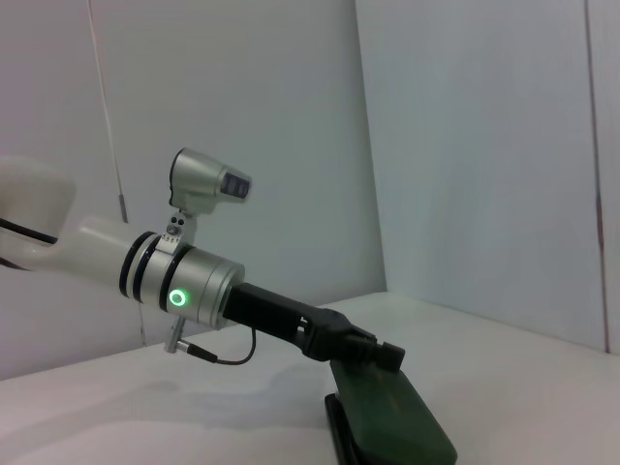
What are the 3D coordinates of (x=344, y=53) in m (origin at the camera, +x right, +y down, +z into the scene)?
(0.043, -0.279, 0.909)

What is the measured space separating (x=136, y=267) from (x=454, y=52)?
48.0 centimetres

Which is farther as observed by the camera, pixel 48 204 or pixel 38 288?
pixel 38 288

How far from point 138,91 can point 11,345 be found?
358mm

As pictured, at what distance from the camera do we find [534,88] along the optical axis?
0.62 m

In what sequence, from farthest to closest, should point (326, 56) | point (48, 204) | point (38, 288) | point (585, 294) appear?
point (326, 56), point (38, 288), point (585, 294), point (48, 204)

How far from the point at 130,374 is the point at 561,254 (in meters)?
0.51

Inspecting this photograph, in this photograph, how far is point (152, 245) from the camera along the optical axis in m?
0.45

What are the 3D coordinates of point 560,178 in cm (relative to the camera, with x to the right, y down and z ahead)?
(25.1, -5.7, 60.9)

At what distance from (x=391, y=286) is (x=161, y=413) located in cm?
48.4

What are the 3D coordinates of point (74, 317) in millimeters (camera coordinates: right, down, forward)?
(-315, 108, 769)

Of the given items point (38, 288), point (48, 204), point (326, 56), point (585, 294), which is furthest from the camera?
point (326, 56)

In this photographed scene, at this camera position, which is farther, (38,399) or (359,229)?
(359,229)

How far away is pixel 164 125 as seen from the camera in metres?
0.79

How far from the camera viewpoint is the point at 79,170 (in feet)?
2.46

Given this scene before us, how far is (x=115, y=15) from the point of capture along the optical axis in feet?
2.44

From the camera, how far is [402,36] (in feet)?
2.64

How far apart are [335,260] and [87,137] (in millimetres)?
417

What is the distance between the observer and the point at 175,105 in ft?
2.61

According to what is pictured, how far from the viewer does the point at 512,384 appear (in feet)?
1.85

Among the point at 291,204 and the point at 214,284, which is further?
the point at 291,204

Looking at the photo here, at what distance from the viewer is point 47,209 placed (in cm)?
44.3

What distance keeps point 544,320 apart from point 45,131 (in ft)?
2.08
